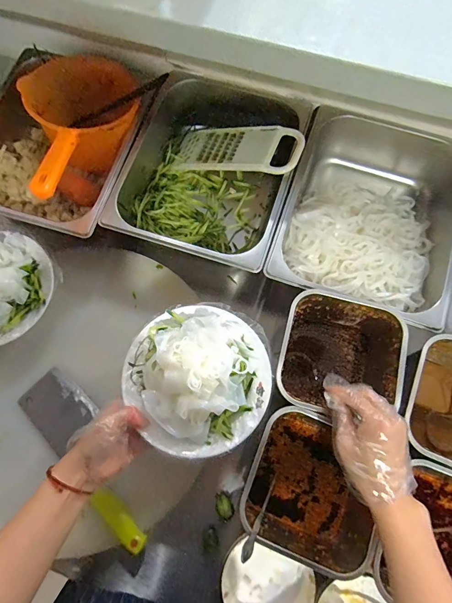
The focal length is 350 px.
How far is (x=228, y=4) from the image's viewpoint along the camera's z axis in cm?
45.5

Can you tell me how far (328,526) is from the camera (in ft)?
1.582

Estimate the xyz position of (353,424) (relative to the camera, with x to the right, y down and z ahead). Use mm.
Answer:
(139, 135, 384)

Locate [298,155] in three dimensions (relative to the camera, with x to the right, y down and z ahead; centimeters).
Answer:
(11.4, -23.0, 55.4)

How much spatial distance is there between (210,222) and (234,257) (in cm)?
13.3

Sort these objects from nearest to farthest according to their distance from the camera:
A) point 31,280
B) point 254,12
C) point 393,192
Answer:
1. point 254,12
2. point 31,280
3. point 393,192

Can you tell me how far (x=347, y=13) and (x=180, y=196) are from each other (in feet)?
1.170

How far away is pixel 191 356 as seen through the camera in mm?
415

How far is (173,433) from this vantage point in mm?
432

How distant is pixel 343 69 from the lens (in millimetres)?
435

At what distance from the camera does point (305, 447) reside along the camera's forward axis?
510mm

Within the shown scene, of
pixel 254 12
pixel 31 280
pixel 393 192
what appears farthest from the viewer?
pixel 393 192

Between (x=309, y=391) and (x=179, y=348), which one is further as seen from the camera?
(x=309, y=391)

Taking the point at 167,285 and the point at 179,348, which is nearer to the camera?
the point at 179,348

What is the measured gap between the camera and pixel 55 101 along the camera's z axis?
63.2cm

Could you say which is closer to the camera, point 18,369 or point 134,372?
point 134,372

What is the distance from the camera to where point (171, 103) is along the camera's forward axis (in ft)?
2.040

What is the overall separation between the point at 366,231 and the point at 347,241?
41mm

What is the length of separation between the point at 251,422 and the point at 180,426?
90mm

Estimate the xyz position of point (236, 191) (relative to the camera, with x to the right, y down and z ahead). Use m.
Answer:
(0.020, -0.204, 0.654)

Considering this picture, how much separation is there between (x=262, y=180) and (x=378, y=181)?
0.730ft

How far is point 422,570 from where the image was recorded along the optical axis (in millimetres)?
315

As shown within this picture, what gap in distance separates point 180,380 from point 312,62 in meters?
0.419
